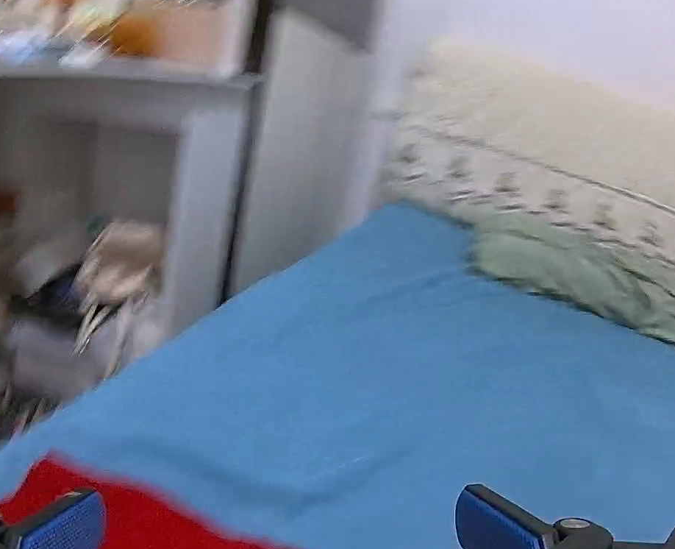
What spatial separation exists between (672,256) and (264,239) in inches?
46.94

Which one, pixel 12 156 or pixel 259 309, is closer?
pixel 259 309

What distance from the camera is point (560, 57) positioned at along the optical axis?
1.56 meters

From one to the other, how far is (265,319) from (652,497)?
1.674ft

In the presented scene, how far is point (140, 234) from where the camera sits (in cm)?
86.1

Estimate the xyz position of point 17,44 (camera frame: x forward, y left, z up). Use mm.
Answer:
(676, 463, 372)

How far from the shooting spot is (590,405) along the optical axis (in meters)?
0.70

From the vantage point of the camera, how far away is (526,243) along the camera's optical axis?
4.109ft

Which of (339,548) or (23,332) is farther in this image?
(23,332)

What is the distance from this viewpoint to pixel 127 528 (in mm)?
310

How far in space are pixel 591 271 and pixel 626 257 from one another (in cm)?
19.9

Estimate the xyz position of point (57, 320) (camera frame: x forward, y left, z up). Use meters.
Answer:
(0.879, 0.493, -0.069)

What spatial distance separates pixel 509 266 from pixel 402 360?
63.4cm

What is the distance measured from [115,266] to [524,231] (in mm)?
928

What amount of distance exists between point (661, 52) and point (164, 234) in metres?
1.61

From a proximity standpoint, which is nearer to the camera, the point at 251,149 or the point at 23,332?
the point at 23,332

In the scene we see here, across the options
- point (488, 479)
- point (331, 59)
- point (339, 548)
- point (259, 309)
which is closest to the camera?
point (339, 548)

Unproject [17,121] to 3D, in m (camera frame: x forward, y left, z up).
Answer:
(0.830, 0.553, 0.296)

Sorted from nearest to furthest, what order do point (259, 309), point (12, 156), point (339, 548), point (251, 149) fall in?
point (339, 548) → point (259, 309) → point (12, 156) → point (251, 149)

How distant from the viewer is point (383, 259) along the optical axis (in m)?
1.05

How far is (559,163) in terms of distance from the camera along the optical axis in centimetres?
152.1

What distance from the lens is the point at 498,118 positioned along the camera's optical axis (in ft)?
5.12

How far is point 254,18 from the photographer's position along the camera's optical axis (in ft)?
3.23
